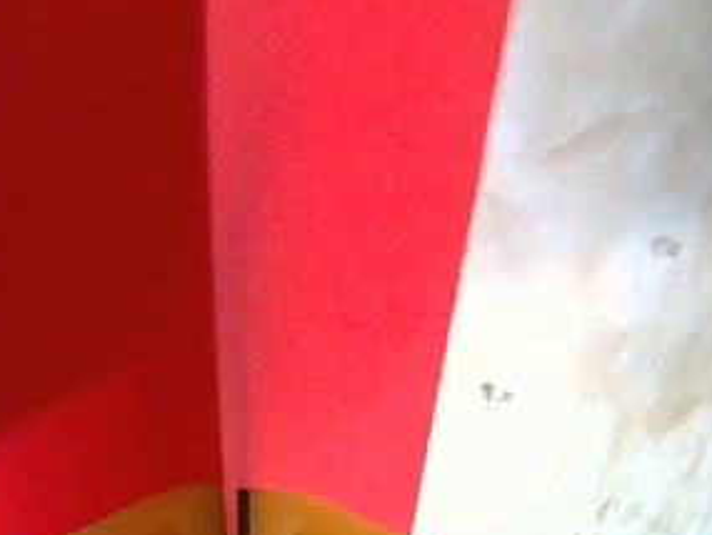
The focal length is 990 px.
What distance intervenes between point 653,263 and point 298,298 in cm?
10.3

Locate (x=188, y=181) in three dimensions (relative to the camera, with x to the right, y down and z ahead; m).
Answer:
(-0.018, -0.009, 0.103)

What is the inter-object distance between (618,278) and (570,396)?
2.5 centimetres

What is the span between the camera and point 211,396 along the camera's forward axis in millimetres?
120

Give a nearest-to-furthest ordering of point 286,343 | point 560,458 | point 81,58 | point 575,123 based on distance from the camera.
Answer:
point 81,58 < point 286,343 < point 575,123 < point 560,458

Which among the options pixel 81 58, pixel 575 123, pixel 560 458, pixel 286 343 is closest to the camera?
pixel 81 58

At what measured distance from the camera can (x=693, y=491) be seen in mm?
289

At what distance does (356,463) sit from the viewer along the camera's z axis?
0.503ft

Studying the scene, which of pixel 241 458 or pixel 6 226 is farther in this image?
pixel 241 458

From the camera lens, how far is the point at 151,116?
97 millimetres

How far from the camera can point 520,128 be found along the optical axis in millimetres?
150

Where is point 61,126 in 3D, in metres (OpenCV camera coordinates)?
(-0.028, -0.013, 0.090)

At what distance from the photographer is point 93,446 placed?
0.110 m

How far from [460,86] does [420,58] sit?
0.42 inches

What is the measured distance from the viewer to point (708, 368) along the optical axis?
10.08 inches

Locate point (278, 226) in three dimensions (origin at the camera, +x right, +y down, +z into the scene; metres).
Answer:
(-0.010, -0.005, 0.119)

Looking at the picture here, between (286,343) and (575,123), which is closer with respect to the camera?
(286,343)

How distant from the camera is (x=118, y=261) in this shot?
10.1cm

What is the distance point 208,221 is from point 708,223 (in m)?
0.141

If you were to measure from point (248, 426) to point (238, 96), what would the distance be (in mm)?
47

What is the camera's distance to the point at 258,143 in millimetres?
110

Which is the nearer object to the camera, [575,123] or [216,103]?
[216,103]
